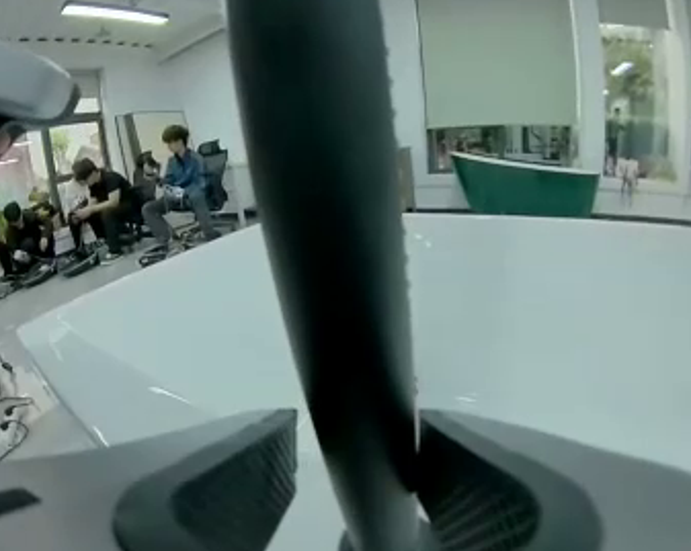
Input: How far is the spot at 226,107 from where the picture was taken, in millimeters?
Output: About 3637 millimeters
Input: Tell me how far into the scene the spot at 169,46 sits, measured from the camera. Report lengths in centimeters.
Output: About 338.8 centimeters
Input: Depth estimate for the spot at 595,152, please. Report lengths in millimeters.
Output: About 2201 millimeters
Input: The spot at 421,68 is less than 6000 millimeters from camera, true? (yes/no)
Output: Yes
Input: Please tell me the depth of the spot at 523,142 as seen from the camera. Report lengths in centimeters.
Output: About 257.5 centimeters
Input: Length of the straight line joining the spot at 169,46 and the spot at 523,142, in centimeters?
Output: About 476.1 centimeters
